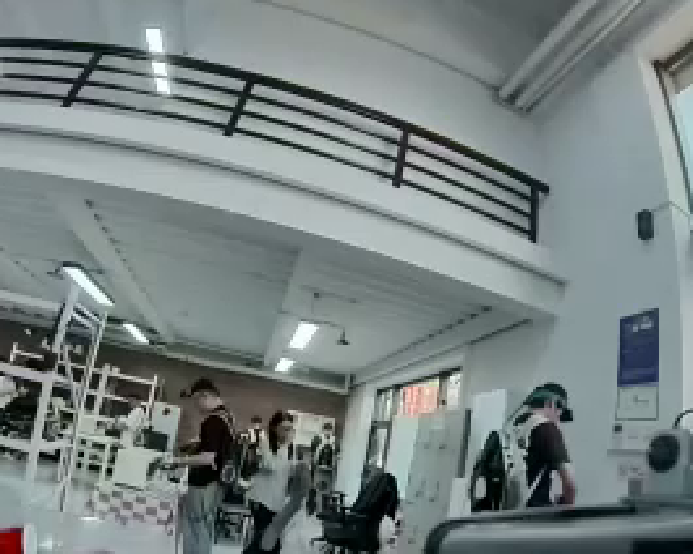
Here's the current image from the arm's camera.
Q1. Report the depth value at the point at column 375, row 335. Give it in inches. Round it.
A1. Roughly 192 inches.

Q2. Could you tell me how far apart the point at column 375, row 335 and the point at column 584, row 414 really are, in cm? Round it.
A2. Roughly 292 centimeters.

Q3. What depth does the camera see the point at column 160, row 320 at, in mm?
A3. Roughly 5139 millimeters.

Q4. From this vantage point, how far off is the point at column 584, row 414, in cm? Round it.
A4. Roughly 224 centimeters.

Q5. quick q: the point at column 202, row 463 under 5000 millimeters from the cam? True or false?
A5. True.

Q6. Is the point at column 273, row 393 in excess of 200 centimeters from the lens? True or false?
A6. True.

